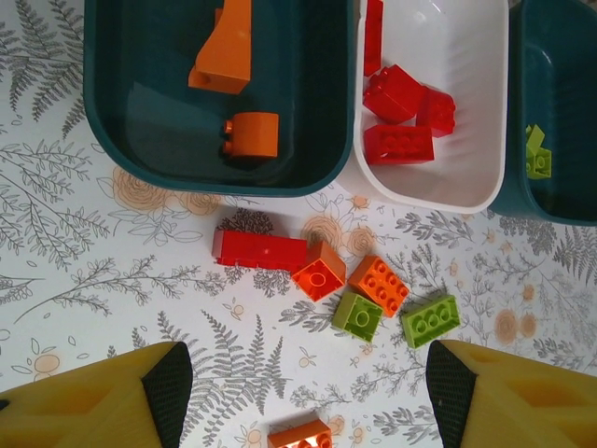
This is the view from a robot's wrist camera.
**Can you see if the square green brick located at (357, 316) is left of the fingertips? (Y/N)**
N

**Distance the end effector must still advance to draw even with the square green brick located at (357, 316) in millimeters? Just the number.**
177

**For the white tub located at (449, 42), what's the left/right correction for the gripper in millimeters? Just the number. Count right as positive.**
152

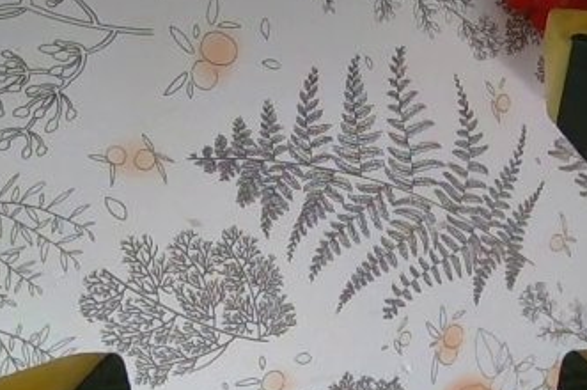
**Can you see if the floral table cover located at (180, 98) is left of the fingertips? (Y/N)**
Y

**Distance the end effector must still advance to draw even with the floral table cover located at (180, 98) in millimeters? Just the number.**
137

